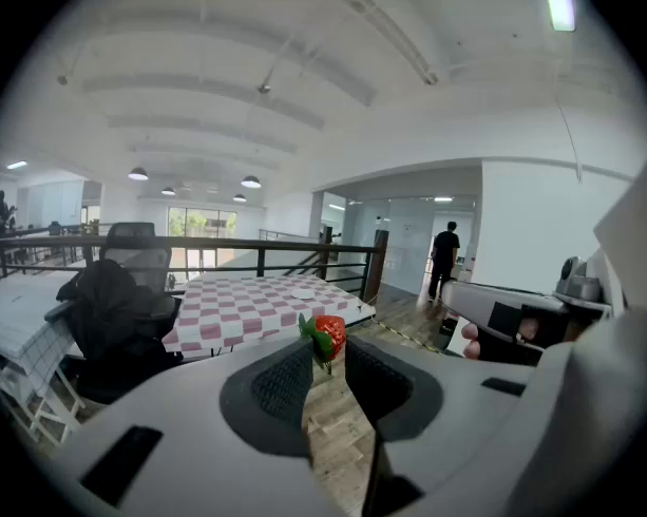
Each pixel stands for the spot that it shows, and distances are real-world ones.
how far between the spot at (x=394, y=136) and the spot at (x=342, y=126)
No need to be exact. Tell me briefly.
~1.5 meters
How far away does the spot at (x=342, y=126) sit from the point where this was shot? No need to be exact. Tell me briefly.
The spot at (x=342, y=126) sits about 2.8 meters away.
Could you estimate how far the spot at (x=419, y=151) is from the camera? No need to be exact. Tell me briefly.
Estimated at 1.6 meters.
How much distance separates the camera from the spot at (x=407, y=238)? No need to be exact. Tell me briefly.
The depth is 3.7 meters.
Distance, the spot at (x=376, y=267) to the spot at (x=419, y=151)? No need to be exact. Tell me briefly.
Close to 1.7 meters.
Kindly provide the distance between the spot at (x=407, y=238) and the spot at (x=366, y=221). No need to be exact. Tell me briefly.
Approximately 1.5 meters.
